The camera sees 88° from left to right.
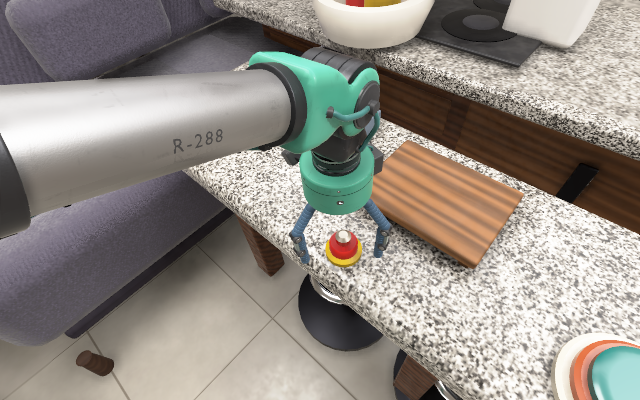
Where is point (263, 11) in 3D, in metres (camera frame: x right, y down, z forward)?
(-0.242, -0.807, 1.412)

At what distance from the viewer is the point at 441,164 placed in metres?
0.69

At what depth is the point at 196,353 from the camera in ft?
4.64

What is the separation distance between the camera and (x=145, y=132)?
17.1 cm

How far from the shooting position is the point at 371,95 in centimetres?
33.3

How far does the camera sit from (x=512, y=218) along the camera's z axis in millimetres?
640

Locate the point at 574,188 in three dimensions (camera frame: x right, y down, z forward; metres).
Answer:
(0.908, -0.041, 1.177)

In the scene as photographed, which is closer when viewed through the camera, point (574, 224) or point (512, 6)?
point (574, 224)

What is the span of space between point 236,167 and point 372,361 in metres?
1.02

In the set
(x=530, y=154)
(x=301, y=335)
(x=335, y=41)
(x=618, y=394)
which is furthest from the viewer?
(x=301, y=335)

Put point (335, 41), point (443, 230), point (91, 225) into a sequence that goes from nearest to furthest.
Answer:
point (443, 230)
point (91, 225)
point (335, 41)

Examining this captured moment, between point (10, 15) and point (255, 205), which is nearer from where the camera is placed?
point (255, 205)

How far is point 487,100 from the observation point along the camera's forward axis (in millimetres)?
973

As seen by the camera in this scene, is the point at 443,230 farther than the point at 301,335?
No

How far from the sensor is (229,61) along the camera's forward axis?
174.5cm

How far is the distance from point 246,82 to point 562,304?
0.59 meters

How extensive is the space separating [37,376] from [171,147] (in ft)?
5.97

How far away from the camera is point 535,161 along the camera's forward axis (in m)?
1.25

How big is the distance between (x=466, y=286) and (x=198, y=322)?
1.30 metres

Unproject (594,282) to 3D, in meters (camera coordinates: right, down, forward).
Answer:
(0.458, 0.138, 0.550)

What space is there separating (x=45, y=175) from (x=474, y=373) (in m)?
0.55

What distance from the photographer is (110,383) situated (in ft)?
4.47

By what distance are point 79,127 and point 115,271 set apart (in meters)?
1.19
